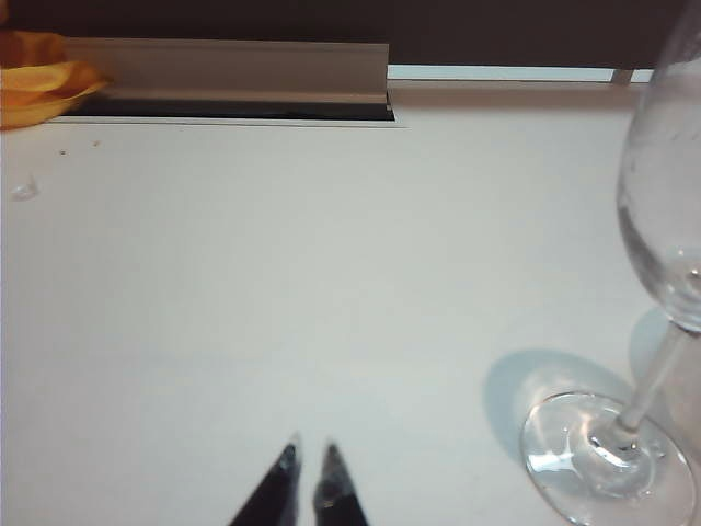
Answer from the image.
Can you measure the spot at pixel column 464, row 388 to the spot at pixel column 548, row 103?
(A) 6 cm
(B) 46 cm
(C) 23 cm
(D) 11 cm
B
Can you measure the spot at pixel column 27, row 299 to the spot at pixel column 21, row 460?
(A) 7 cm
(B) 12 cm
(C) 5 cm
B
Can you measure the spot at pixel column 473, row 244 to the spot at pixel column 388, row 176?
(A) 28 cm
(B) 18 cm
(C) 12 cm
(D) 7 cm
C
